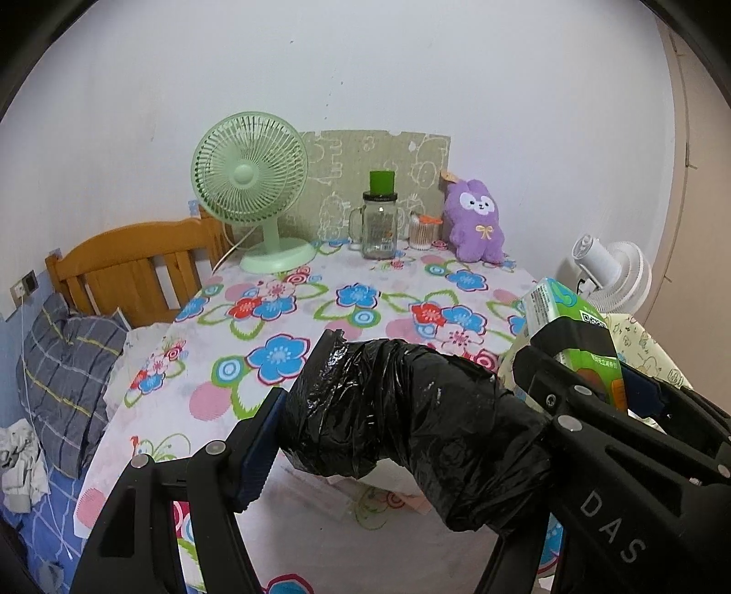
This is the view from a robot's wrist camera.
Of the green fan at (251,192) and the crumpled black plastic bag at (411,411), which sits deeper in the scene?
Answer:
green fan
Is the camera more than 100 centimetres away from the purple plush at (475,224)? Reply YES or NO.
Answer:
NO
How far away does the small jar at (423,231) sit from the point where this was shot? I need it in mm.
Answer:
622
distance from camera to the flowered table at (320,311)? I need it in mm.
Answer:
427
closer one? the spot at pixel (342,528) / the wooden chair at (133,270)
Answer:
spot at pixel (342,528)
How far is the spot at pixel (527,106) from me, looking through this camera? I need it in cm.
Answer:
49.7
